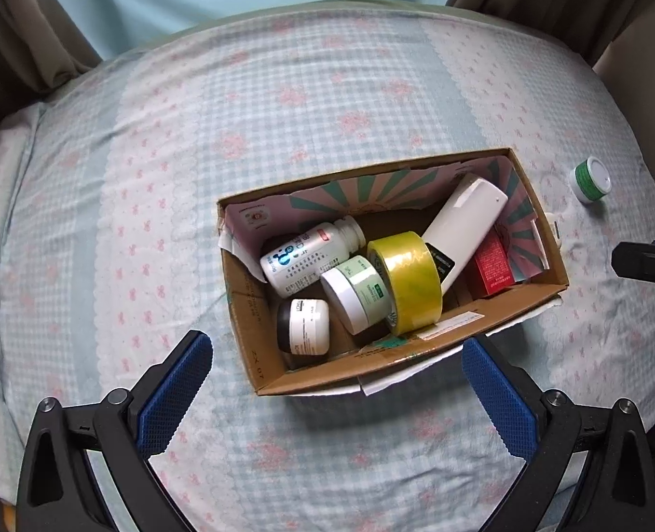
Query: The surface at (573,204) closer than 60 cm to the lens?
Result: yes
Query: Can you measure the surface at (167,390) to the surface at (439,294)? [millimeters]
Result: Around 233 mm.
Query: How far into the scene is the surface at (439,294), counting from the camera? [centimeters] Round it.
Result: Around 25 cm.
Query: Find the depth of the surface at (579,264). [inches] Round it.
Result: The camera is 14 in from the surface at (579,264).
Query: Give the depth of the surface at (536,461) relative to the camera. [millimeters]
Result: About 45 mm.
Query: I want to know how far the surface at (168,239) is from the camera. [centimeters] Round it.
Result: 35 cm or so.
